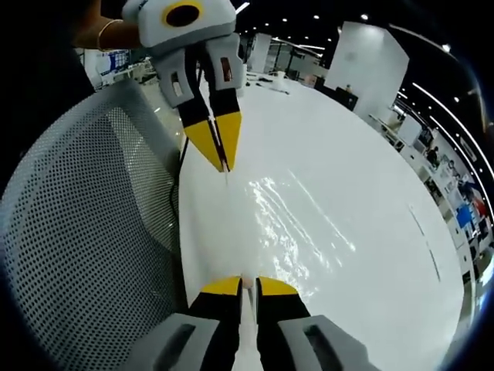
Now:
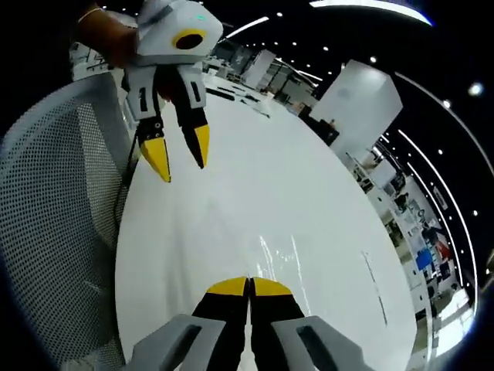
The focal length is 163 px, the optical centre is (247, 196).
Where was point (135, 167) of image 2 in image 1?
[180, 162]
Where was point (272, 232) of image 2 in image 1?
[323, 196]
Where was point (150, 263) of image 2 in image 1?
[217, 244]
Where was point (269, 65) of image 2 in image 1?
[269, 46]
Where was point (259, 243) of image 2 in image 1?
[315, 208]
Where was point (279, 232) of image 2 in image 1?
[330, 195]
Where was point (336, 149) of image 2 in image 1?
[359, 113]
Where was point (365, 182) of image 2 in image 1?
[394, 143]
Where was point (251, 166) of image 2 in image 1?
[288, 141]
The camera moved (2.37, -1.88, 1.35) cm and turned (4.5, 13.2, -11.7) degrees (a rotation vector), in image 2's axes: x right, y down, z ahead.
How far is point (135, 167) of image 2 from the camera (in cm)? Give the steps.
Match in image 1: (180, 162)
Lens distortion: too large to triangulate
Depth by eye ≈ 21.6 cm
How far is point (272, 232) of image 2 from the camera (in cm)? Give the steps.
Match in image 1: (323, 196)
Lens distortion: too large to triangulate
Depth by eye ≈ 27.1 cm
